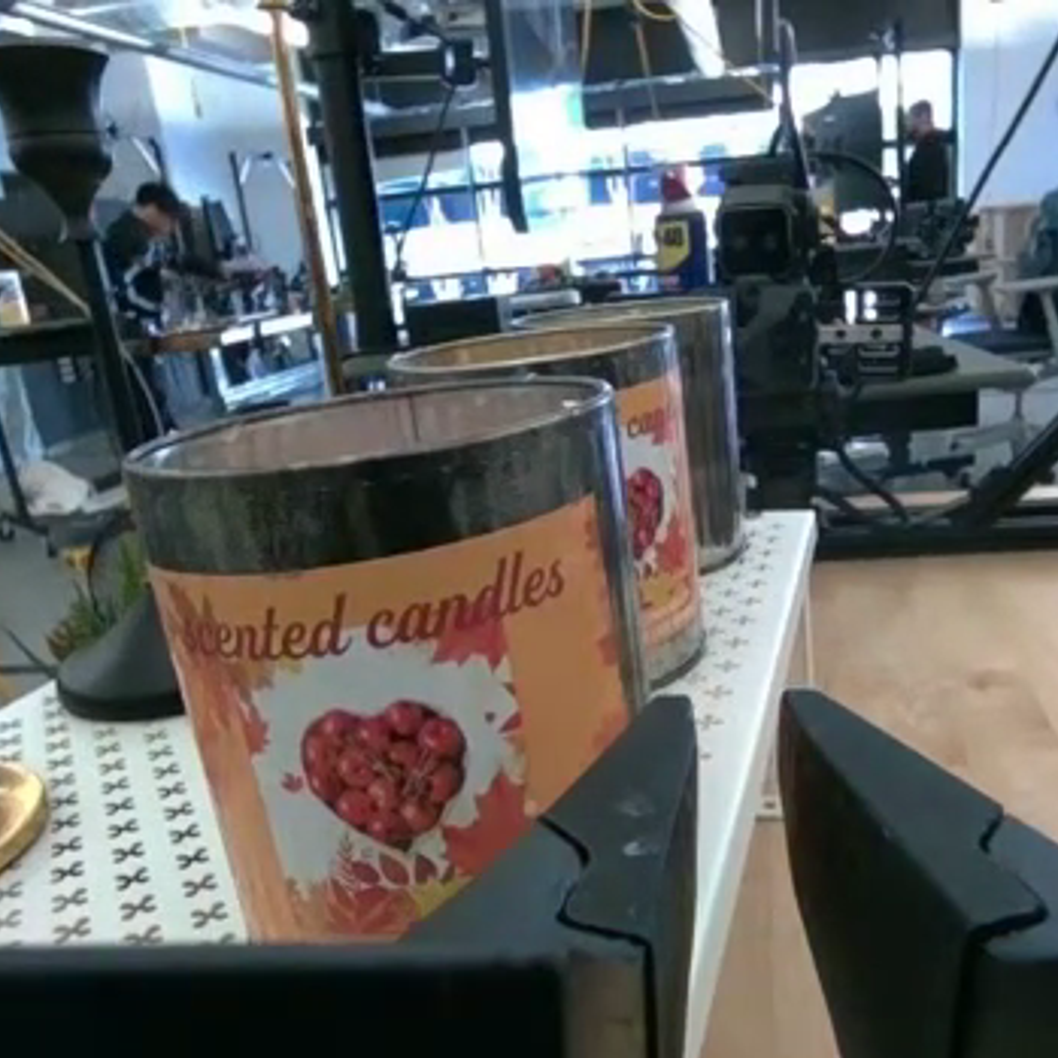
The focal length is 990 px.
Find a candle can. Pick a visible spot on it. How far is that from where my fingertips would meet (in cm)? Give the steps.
Where the fingertips would meet: pixel (726, 726), depth: about 11.0 cm
Candle can: pixel (380, 529), depth: about 11.9 cm
Forward = object depth - fingertip depth = 11.9 - 11.0 = 0.9 cm
Right of the fingertips: about -4.1 cm
Down from the fingertips: about -2.2 cm
Distance = sqrt(forward^2 + right^2 + down^2) = sqrt(0.9^2 + (-4.1)^2 + (-2.2)^2) = 4.7 cm
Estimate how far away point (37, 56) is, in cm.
23.1
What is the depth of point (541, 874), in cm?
6.6
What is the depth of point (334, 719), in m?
0.126
